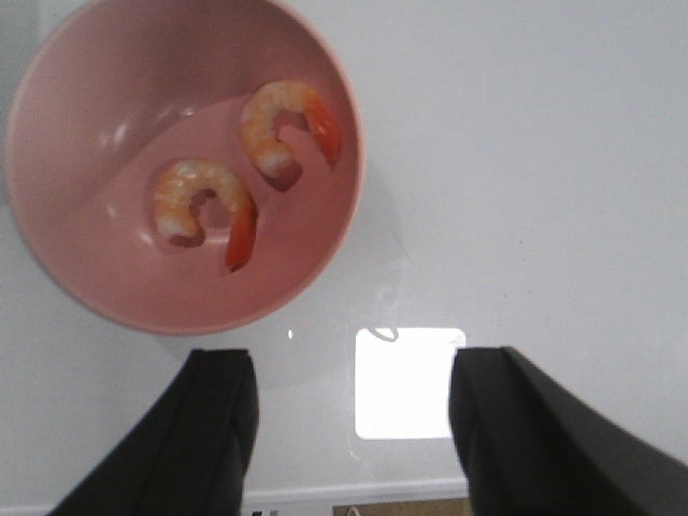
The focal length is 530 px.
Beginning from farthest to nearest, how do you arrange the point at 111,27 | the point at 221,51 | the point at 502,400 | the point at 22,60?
the point at 22,60 → the point at 221,51 → the point at 111,27 → the point at 502,400

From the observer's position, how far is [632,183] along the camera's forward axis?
0.897 feet

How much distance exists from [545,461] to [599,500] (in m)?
0.011

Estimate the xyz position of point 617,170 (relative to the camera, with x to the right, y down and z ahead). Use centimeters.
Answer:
(14.1, -3.8, 27.3)

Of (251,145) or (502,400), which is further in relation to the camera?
(251,145)

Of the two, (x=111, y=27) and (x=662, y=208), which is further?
(x=662, y=208)

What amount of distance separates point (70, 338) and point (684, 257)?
31.3 centimetres

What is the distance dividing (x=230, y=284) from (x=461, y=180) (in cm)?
12.6

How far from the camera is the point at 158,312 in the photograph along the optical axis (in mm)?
214

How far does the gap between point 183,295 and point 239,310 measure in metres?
0.034

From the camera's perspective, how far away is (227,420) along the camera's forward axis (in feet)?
0.288

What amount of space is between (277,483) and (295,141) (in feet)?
0.557

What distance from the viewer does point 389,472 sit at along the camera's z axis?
27.0 centimetres

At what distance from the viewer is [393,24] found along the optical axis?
26.6cm

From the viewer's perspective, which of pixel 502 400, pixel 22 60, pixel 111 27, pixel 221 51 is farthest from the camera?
pixel 22 60

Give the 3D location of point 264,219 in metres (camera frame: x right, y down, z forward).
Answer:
(-0.037, -0.013, 0.256)

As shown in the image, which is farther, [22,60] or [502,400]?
[22,60]

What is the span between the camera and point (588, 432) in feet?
0.258

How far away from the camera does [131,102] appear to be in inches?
9.37

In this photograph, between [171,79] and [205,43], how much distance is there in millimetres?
24

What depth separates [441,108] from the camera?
0.879 ft

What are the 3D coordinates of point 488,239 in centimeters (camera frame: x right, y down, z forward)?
(7.5, -0.3, 27.0)

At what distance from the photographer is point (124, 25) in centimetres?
21.2
